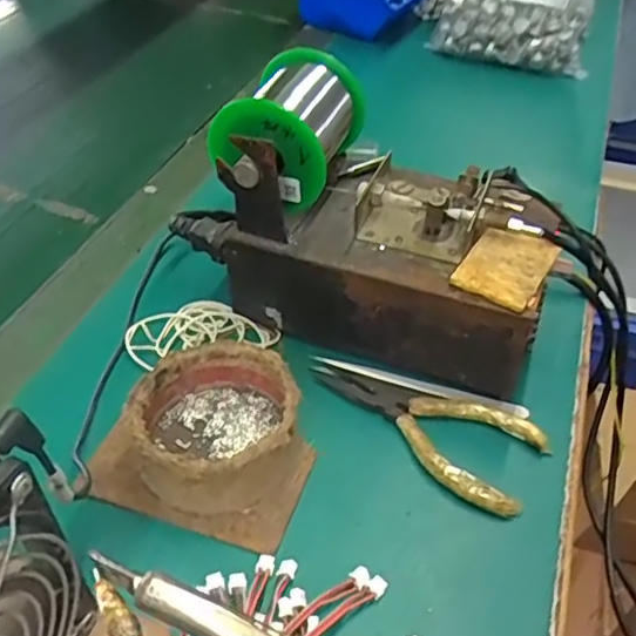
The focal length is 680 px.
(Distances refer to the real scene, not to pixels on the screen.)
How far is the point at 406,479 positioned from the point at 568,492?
0.280 feet

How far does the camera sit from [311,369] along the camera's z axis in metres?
0.41

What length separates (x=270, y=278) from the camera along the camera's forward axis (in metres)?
0.40

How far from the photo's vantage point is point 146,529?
0.33m

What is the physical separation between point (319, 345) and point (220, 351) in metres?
0.07

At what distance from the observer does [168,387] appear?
374mm

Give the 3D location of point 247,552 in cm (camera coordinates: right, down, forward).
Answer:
(-3.4, 11.1, 32.3)

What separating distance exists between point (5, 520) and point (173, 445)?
0.485 ft

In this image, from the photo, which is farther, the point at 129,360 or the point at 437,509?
the point at 129,360

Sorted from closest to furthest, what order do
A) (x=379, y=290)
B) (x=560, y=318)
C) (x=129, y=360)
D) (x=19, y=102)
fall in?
(x=379, y=290) → (x=129, y=360) → (x=560, y=318) → (x=19, y=102)

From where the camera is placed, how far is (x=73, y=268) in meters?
0.47

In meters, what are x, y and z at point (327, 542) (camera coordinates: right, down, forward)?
(0.005, 0.108, 0.325)

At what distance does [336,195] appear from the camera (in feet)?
1.33

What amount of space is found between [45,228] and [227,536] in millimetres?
301

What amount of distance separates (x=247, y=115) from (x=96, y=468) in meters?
0.20

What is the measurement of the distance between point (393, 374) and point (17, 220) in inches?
12.65

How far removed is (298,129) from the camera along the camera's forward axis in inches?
13.92

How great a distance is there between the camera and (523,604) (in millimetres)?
308

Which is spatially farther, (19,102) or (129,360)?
(19,102)

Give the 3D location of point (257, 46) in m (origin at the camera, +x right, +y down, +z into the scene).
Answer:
(-0.075, -0.337, 0.836)

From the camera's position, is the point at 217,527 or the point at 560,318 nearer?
the point at 217,527

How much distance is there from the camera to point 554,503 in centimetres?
35.0

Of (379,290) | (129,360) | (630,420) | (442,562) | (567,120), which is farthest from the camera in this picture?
(630,420)
